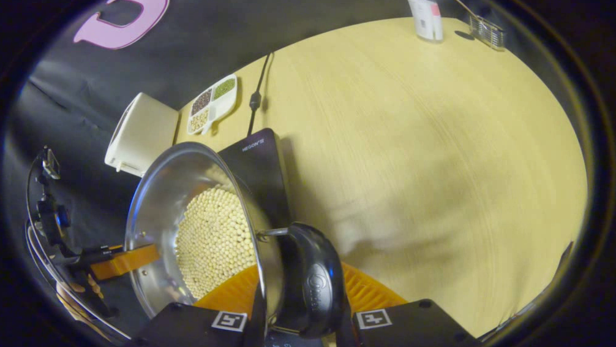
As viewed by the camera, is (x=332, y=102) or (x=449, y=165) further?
(x=332, y=102)

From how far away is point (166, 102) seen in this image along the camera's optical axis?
45.0 centimetres

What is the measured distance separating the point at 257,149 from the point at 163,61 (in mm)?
419

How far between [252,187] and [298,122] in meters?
0.14

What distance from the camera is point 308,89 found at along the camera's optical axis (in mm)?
320

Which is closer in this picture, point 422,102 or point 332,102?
point 422,102

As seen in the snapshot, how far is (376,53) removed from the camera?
29.7 cm

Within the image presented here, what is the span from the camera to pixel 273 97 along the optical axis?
1.135 feet

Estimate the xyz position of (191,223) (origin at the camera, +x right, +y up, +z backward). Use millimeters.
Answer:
(-172, -83, -248)

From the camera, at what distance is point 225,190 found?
0.23m

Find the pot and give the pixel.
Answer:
(161, 187)

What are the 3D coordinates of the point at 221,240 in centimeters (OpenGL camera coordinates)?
(-10.7, -9.4, -21.6)

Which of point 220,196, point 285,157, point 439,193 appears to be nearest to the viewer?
point 439,193

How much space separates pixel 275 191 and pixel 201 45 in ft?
1.46

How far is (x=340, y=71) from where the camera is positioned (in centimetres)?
31.1

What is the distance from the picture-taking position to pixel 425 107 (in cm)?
23.6

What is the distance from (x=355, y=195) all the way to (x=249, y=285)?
17.1 cm

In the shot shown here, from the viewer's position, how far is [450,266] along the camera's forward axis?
0.16 meters
